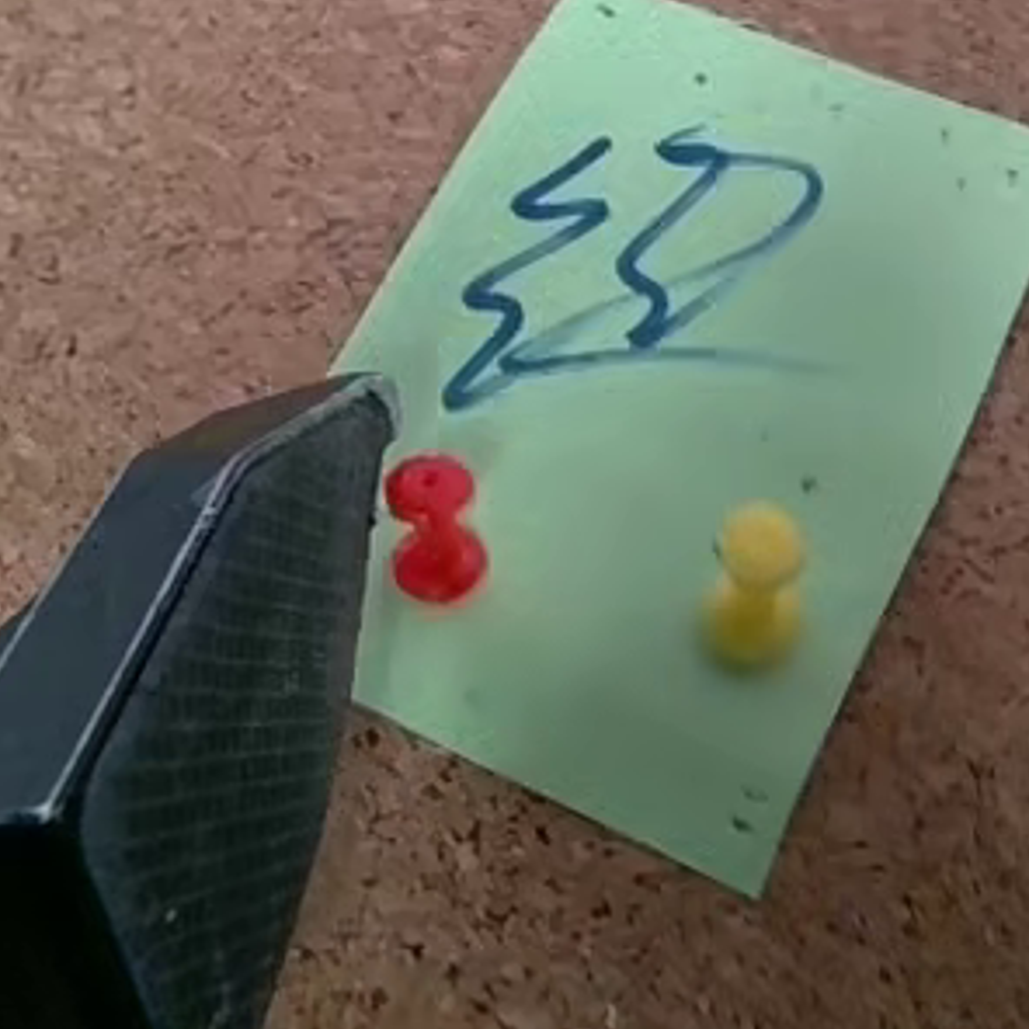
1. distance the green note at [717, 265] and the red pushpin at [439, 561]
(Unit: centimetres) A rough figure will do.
approx. 4 centimetres
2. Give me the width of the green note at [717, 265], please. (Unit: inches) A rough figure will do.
approx. 2 inches
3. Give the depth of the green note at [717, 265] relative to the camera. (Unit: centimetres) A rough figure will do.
approx. 13 centimetres
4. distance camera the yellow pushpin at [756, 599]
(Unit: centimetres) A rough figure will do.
approx. 11 centimetres
